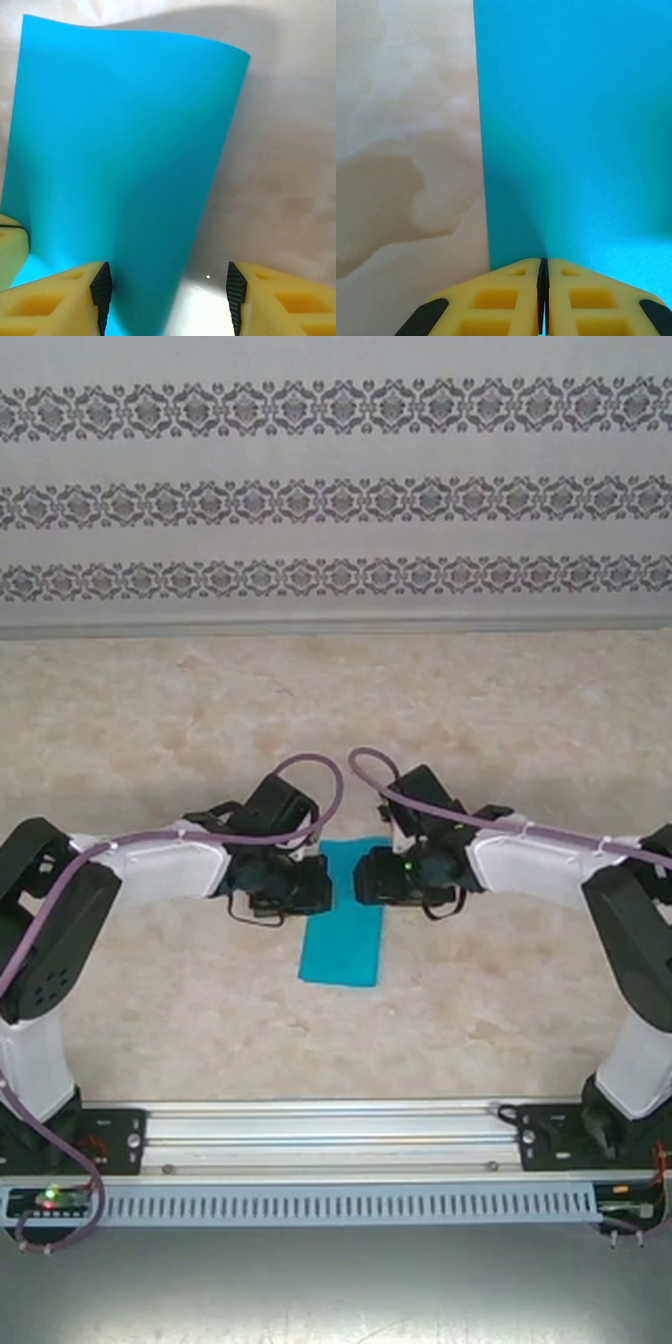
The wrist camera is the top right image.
Query: sideways and vertical correction to aim the gripper at the sheet at (615, 141)?
Result: Right by 0.9 in; up by 1.6 in.
Query: How far forward until the jaws are level with the sheet at (615, 141)?
Result: About 0.7 in.
